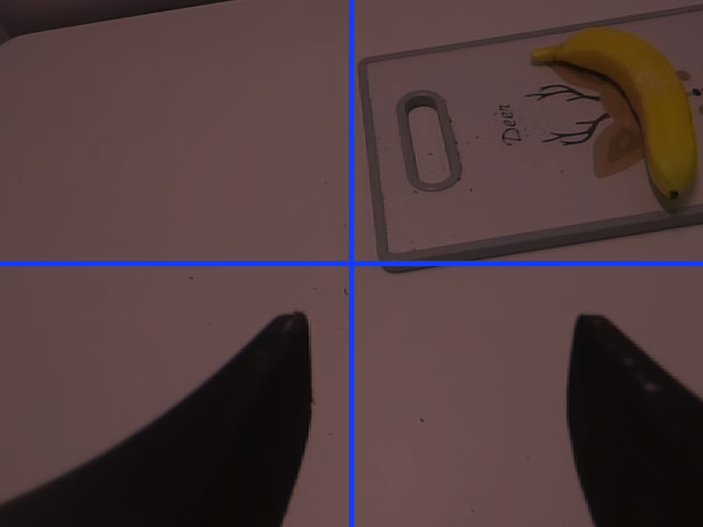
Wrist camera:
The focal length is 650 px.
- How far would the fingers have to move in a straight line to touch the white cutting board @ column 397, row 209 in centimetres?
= 32.2
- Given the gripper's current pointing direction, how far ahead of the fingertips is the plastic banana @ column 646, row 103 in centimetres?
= 34.1
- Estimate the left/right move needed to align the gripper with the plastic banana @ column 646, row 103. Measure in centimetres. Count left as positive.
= -14.6
